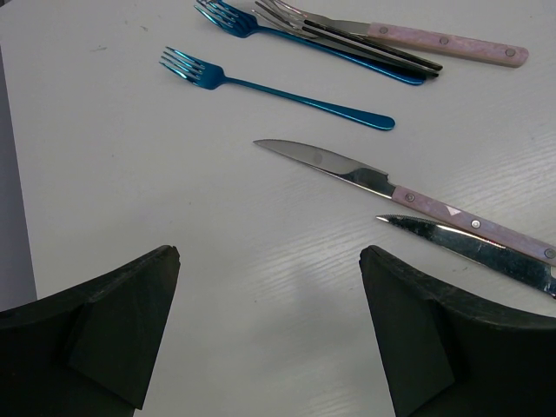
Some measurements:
### Would a small move of the gripper to the camera's left take it farther from the blue fork at pixel (x=207, y=76)?
no

### Which half of a non-mirrored copy of this photo contains the knife at pixel (x=502, y=260), right or left?
right

### If this picture were rotated 180 degrees, would the blue fork at pixel (x=207, y=76) end up to the right or left of the knife at pixel (x=502, y=260)?
right

